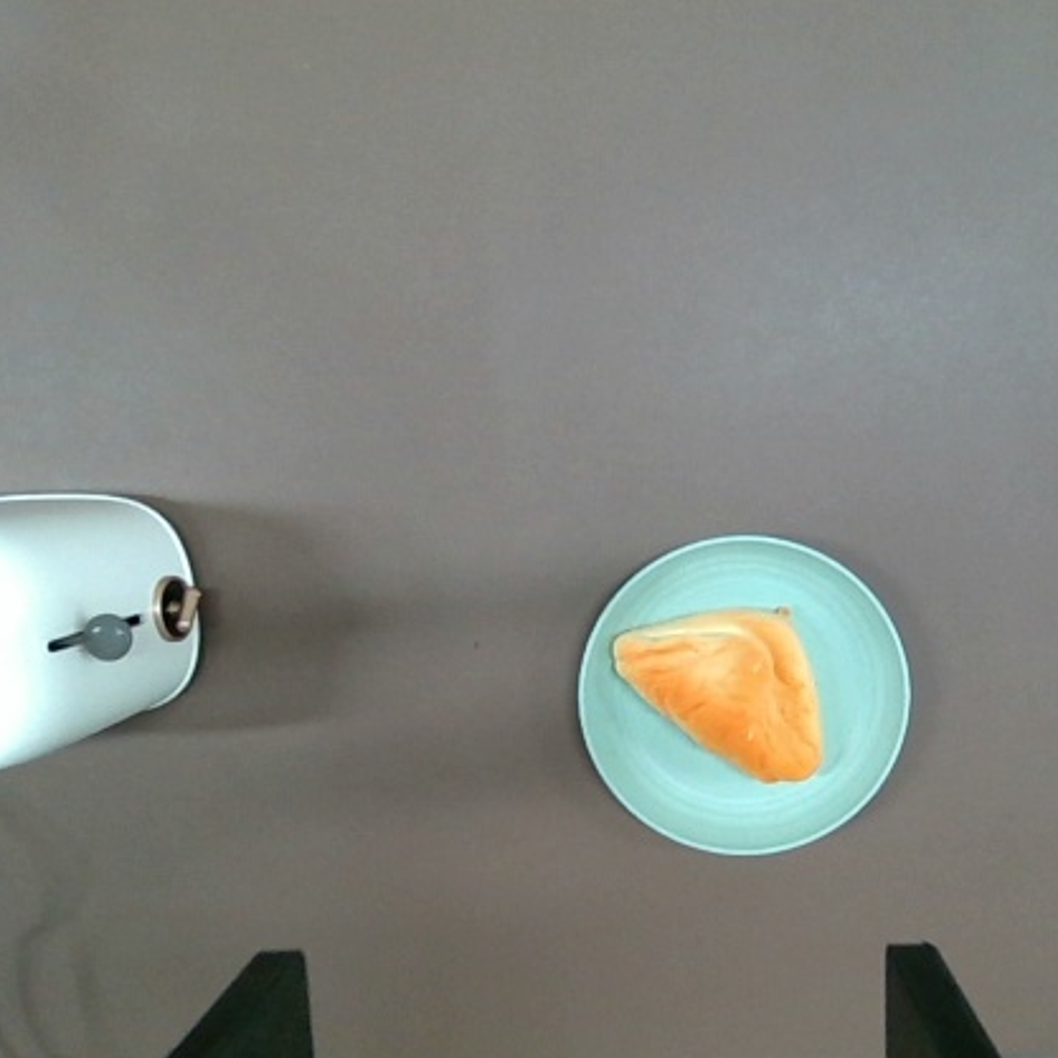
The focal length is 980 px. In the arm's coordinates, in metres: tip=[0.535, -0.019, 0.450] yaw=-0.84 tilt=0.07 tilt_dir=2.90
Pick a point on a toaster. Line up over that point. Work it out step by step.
Toaster: at (24, 640)
Going straight down, the gripper lands at: (698, 568)
Gap right in the picture ≈ -0.317 m
Gap up in the picture ≈ -0.011 m
Picture right, in the arm's axes = (cos(yaw), sin(yaw)) = (cos(-0.84), sin(-0.84)) = (0.667, -0.745)
Picture up, in the arm's axes = (-sin(yaw), cos(yaw)) = (0.745, 0.667)
Move = gap right × picture right + gap up × picture up = -0.317 × (0.667, -0.745) + (-0.011) × (0.745, 0.667) = (-0.220, 0.229) m
Target = tip + move = (0.535, -0.019) + (-0.220, 0.229) = (0.315, 0.210) m
Distance to move = √((-0.220)² + 0.229²) = 0.318 m
Lined up to begin with (within 0.02 m)? 0.318 ≥ 0.02, so no
